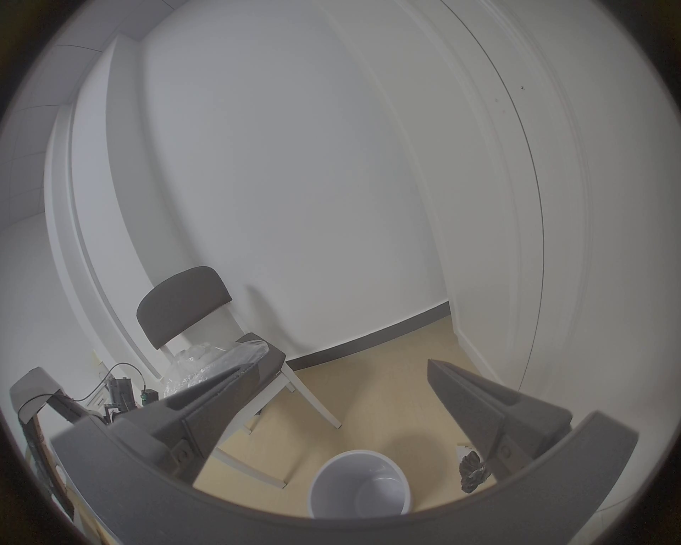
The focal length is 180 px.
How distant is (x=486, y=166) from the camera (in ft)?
0.713

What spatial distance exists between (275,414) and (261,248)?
0.833 meters

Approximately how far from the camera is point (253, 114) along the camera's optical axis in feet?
1.900

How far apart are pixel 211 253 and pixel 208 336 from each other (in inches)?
16.02

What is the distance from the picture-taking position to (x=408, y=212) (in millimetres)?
733

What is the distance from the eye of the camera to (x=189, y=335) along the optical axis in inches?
25.34

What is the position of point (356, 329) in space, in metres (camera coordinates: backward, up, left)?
(-0.926, -0.287, -0.084)

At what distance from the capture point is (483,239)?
0.308 m

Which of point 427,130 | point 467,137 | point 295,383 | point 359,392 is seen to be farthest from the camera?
point 359,392

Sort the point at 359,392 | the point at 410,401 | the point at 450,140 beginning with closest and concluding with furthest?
the point at 450,140 < the point at 410,401 < the point at 359,392

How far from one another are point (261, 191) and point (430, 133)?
0.659 m

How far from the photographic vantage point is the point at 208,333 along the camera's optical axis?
749 millimetres

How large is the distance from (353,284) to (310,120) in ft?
2.390

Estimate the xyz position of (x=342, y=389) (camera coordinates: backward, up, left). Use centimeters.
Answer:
(-78.4, -55.0, -1.1)

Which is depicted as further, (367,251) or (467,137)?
(367,251)

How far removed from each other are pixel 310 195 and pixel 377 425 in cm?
94.0

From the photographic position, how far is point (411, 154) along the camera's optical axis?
0.441 m

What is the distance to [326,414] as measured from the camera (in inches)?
22.78

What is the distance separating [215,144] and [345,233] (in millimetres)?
729

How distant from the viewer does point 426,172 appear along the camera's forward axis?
41.4cm

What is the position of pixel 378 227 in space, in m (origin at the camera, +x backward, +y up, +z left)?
(-0.757, 0.194, -0.163)

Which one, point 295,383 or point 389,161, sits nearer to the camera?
point 295,383

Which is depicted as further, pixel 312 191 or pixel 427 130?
pixel 312 191
